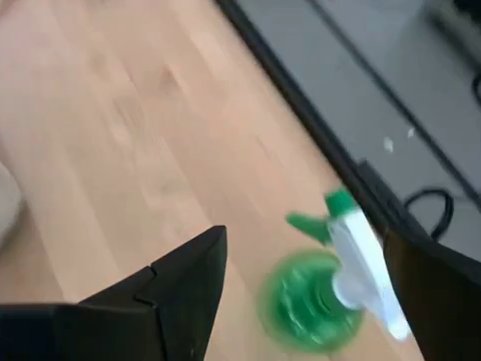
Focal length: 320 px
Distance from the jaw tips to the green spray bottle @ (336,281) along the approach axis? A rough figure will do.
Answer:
3 in
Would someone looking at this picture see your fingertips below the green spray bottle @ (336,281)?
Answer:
no
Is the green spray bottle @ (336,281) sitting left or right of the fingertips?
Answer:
right
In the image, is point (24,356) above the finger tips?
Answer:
no
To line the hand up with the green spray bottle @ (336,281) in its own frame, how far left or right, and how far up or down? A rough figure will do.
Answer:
right by 1 in, down by 3 in
